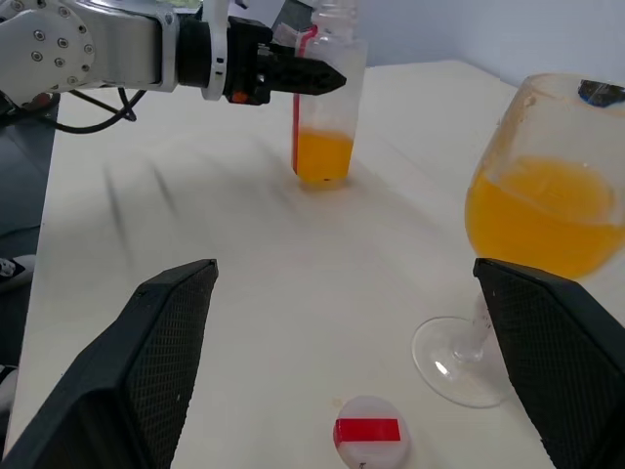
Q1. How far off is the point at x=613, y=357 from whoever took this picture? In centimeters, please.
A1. It's 5.9 cm away.

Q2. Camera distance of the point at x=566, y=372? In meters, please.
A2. Around 0.067 m.

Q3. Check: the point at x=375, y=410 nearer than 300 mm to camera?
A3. Yes

